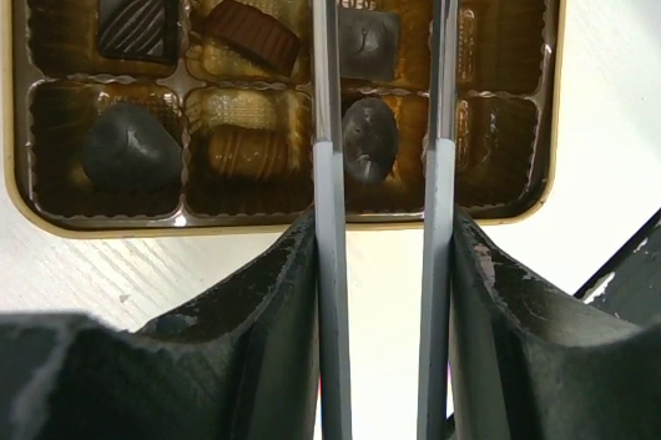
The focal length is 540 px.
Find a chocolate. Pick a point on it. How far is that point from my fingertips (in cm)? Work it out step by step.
Where the fingertips would meet: pixel (385, 216), depth ≈ 14.9 cm
Chocolate: pixel (253, 34), depth ≈ 19.3 cm
Ahead = object depth - fingertip depth = 19.3 - 14.9 = 4.4 cm
Right of the fingertips ≈ -4.8 cm
Down from the fingertips ≈ -6.0 cm
Straight-line distance = √(ahead² + right² + down²) = √(4.4² + (-4.8)² + (-6.0)²) = 8.9 cm
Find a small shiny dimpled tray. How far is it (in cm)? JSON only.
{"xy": [161, 72], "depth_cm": 18.5}
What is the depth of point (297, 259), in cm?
10.2
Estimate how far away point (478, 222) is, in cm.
19.8
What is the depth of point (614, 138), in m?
0.280
